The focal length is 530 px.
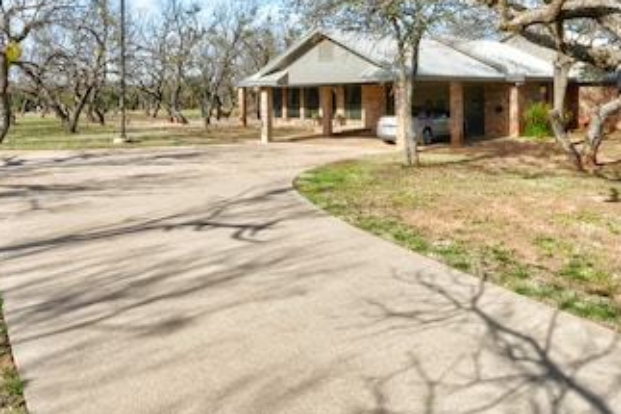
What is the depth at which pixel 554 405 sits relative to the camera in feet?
11.0

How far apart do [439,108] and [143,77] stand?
2429 cm

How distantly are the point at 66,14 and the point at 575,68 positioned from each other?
72.0ft

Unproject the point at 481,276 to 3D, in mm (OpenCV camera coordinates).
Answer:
(1724, 663, 5596)

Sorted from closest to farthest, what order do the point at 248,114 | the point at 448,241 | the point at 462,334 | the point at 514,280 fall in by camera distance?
1. the point at 462,334
2. the point at 514,280
3. the point at 448,241
4. the point at 248,114

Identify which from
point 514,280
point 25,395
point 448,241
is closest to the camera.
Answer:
point 25,395

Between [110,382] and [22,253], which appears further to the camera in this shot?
[22,253]

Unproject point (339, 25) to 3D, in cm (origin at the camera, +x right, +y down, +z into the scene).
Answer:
(68, -429, 1215)

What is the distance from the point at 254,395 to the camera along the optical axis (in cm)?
341

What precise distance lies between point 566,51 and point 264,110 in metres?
15.3

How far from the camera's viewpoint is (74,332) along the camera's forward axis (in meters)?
4.24

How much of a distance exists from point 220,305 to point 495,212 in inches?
211

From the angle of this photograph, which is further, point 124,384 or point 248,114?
point 248,114

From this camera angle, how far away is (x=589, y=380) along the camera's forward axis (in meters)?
3.62

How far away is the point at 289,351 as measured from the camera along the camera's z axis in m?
3.98

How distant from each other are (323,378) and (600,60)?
548 cm

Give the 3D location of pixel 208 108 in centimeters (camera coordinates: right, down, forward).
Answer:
(-632, -615, 3242)

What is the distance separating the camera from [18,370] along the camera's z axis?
3648 millimetres

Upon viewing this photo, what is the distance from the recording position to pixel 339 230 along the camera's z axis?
7.42 meters

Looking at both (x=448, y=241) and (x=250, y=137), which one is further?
(x=250, y=137)

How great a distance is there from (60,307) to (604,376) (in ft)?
13.7

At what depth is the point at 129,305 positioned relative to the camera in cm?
478

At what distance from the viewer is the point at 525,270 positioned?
580cm
